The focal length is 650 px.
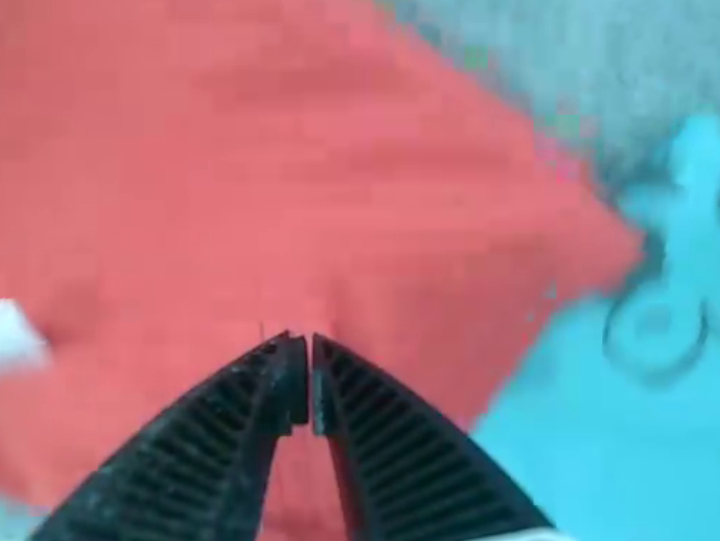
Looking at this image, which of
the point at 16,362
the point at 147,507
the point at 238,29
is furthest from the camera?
the point at 16,362

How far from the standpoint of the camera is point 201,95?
0.153 meters

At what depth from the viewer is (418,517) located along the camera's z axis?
8.8cm

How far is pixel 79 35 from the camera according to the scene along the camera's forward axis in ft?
0.480

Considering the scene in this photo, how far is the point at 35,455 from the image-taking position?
0.579 ft

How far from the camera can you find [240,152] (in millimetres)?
157

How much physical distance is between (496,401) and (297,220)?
0.227ft

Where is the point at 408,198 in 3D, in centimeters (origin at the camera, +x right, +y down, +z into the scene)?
(1.2, -1.8, 16.1)

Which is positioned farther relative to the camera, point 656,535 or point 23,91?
point 656,535

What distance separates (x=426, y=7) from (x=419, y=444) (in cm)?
10.0

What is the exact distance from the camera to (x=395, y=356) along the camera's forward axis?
168 millimetres

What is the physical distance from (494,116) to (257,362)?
0.084 m

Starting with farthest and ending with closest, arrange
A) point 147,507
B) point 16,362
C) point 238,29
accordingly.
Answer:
1. point 16,362
2. point 238,29
3. point 147,507

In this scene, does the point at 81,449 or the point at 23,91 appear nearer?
the point at 23,91

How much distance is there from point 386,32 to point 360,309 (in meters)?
0.067

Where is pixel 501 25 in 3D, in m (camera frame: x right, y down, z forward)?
(0.033, -0.057, 0.153)

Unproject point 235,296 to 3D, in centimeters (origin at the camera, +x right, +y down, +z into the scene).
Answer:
(-3.2, 0.7, 16.7)

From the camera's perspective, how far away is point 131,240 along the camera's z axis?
0.161 m

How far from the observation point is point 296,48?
0.151 metres

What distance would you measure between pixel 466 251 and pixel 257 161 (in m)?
0.056

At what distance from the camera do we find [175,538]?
0.082 metres

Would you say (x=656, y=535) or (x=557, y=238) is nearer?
(x=557, y=238)

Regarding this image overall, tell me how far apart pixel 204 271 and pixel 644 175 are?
11.0 centimetres
